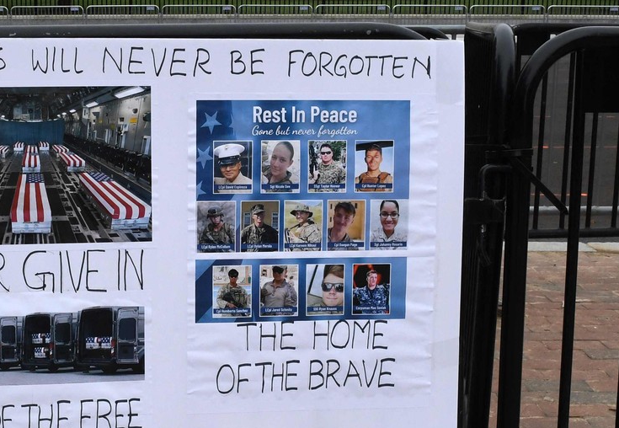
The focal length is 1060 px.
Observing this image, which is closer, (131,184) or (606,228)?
(131,184)

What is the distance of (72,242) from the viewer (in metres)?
2.80

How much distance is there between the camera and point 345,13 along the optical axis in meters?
33.4

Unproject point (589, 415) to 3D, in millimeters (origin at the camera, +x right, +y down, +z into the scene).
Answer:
(1300, 946, 5110)

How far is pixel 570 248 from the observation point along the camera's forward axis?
3.26 meters

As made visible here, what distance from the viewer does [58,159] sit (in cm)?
275

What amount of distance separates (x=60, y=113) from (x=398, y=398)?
1.27m

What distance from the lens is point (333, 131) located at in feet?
9.59

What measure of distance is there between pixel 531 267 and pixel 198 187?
5.54m

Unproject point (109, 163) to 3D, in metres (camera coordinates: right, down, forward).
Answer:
(-0.53, -0.13, 2.79)

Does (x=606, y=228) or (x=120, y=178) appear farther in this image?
(x=606, y=228)

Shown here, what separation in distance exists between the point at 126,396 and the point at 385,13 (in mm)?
30343

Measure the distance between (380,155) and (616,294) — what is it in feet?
15.8

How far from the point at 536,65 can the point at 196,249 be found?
3.53ft

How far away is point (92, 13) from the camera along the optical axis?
30.6 m

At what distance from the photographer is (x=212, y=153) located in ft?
9.38

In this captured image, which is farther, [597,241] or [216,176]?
[597,241]

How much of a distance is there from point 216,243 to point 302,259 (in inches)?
9.7

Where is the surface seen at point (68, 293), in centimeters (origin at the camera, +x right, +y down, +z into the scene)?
(-65, 22, 282)

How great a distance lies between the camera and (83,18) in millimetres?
28798

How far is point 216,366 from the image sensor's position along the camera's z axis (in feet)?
9.73
